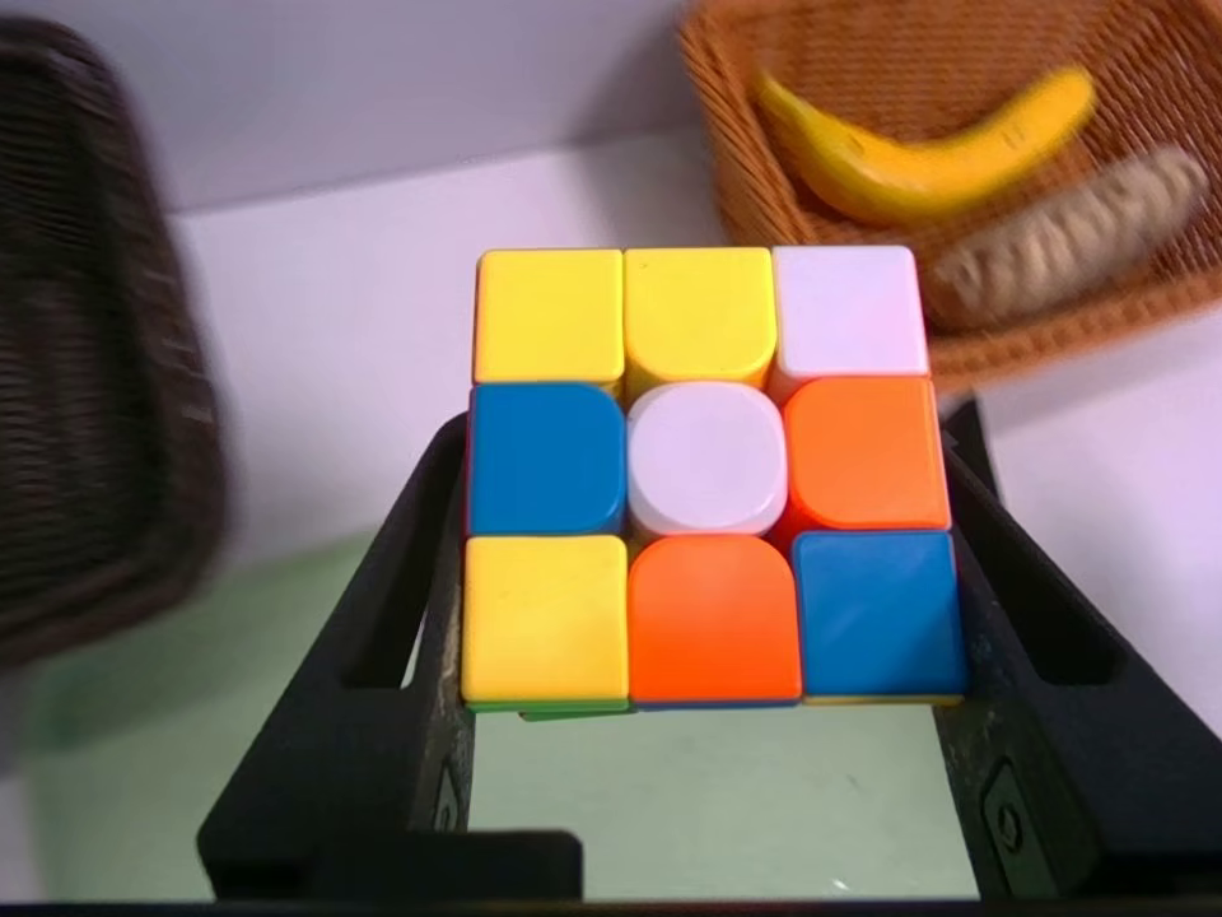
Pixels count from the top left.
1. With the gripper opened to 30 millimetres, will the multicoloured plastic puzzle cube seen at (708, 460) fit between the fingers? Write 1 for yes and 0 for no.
0
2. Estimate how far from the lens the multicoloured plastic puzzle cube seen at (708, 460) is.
0.098 metres
